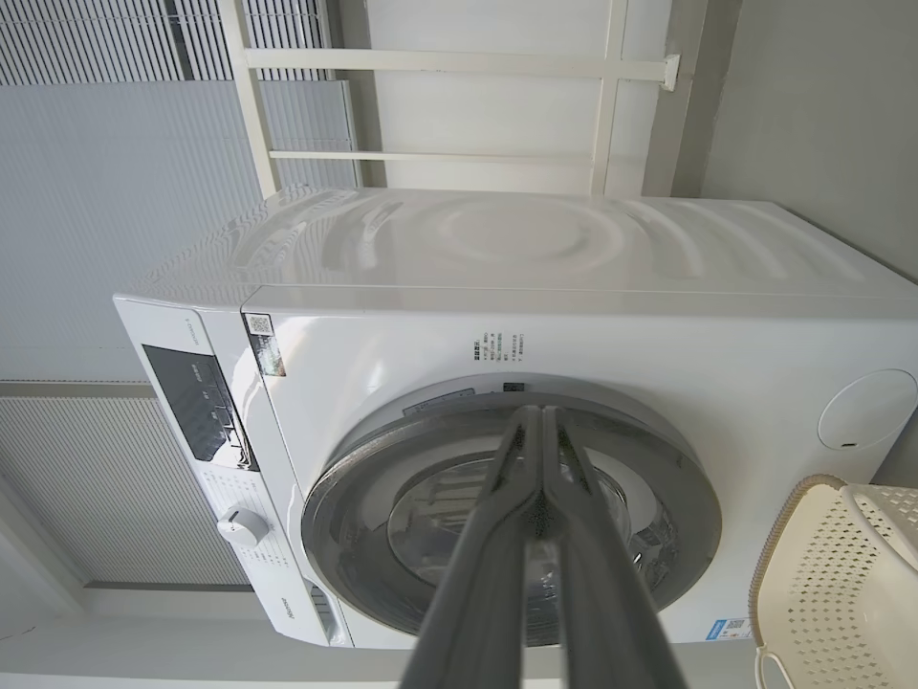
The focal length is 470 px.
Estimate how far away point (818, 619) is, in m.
0.55
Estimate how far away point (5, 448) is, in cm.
154.4
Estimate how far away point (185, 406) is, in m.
0.45
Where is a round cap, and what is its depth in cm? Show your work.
Pixel: (866, 410)
Opposite edges: (820, 437), (916, 384)
Size in the image = √((916 − 820)² + (437 − 384)²) = 110 px
Real size ≈ 10.2 cm
Depth = focal length × real size ÷ size in the image = 470 × 10.2 ÷ 110 = 43.6 cm
